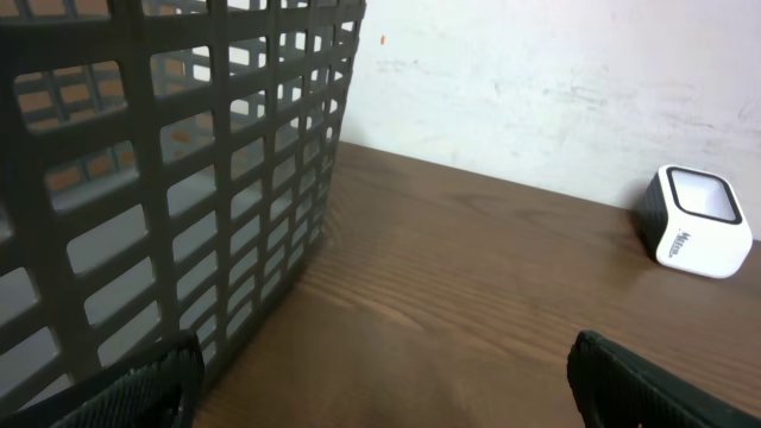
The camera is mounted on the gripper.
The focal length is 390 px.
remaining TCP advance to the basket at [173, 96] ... 2 inches
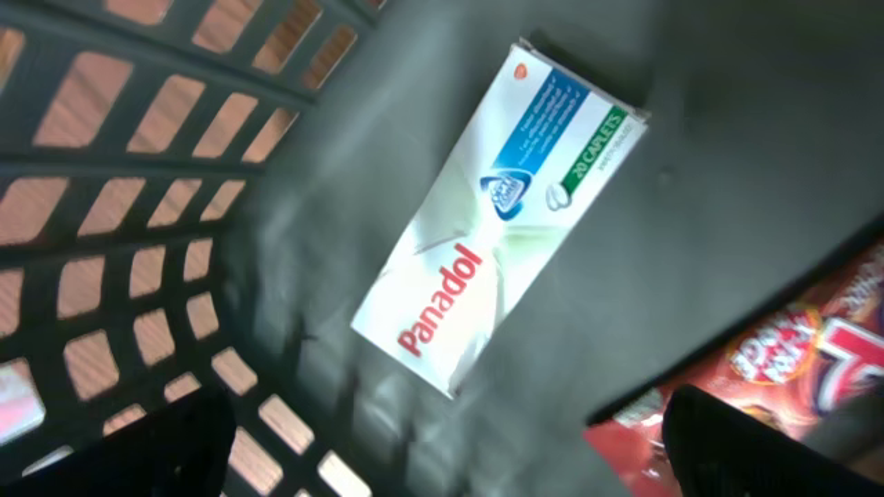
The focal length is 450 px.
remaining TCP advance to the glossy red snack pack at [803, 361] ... 2 inches
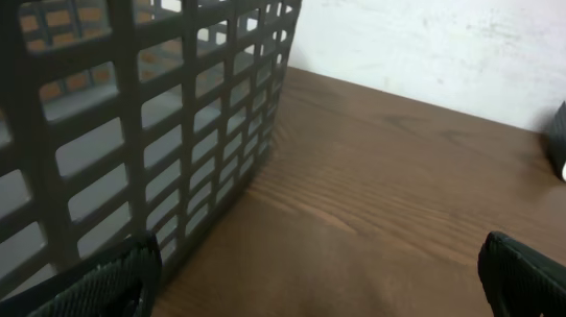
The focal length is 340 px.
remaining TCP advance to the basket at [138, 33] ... 2 inches
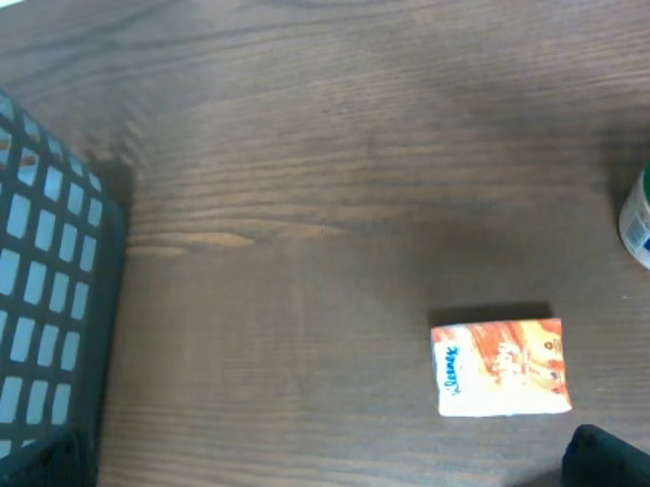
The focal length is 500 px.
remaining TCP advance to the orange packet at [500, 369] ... 6 inches
